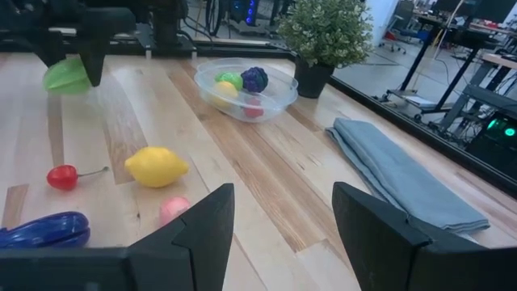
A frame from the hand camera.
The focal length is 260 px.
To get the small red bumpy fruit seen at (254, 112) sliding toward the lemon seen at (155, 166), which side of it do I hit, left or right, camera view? right
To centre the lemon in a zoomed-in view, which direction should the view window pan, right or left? left
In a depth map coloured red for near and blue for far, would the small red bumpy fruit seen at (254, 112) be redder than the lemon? no
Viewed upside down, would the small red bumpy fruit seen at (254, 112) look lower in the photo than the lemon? yes
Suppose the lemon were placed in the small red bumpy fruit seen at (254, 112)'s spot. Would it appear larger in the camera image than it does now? no
